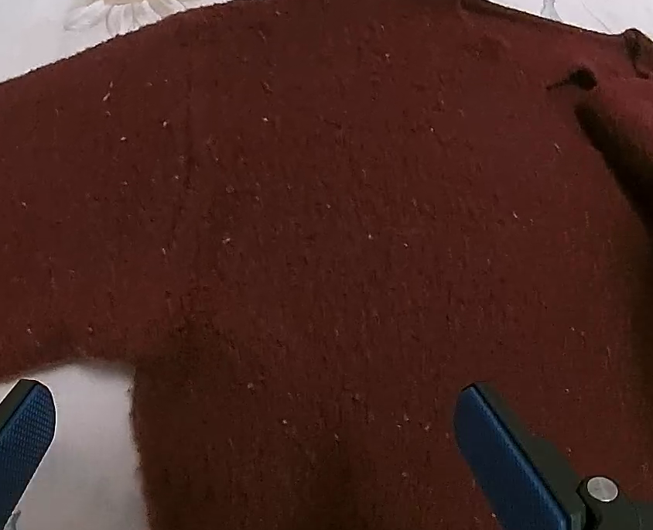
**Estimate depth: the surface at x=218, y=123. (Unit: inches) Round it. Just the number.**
8

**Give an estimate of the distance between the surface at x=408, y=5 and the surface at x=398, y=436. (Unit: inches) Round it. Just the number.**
9

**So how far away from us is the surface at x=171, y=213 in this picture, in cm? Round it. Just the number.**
18

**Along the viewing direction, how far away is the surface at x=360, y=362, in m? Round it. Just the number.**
0.17

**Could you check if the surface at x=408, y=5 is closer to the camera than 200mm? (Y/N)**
N

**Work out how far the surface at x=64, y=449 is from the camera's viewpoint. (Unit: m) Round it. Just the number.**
0.15

